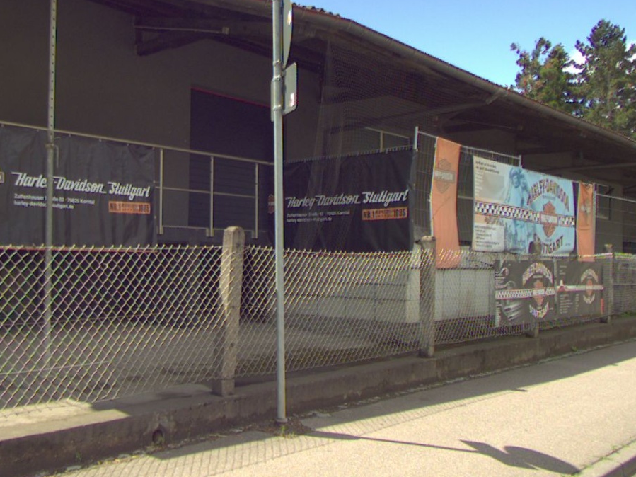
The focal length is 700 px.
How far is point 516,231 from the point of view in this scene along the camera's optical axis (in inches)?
486

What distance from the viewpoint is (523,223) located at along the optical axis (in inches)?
494

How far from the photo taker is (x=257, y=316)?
11.9m

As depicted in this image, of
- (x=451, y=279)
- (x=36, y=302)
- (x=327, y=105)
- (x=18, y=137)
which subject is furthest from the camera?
(x=327, y=105)

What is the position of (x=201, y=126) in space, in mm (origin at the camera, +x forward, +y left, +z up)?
(12834, 2131, 1998)

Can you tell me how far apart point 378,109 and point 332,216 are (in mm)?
6924

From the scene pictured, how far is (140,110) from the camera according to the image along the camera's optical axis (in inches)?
444

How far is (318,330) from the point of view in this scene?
414 inches

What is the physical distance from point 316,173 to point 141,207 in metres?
2.71

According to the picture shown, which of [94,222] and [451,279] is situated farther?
[451,279]

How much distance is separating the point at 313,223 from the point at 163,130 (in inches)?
130

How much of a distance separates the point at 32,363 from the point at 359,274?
16.6ft

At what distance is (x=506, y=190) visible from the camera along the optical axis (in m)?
12.1

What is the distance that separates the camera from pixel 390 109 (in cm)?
1738

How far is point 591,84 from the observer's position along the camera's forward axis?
226 feet

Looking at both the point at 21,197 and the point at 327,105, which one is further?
the point at 327,105

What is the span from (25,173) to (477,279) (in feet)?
22.6

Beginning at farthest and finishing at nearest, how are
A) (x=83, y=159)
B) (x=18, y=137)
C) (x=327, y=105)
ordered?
(x=327, y=105) → (x=83, y=159) → (x=18, y=137)

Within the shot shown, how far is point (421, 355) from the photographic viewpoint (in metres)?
7.82

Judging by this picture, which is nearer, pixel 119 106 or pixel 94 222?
pixel 94 222

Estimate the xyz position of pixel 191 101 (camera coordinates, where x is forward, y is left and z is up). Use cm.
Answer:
(1221, 222, 232)

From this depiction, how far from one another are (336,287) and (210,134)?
163 inches

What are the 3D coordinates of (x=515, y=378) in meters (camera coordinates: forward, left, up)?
(8.39, -2.12, -1.49)
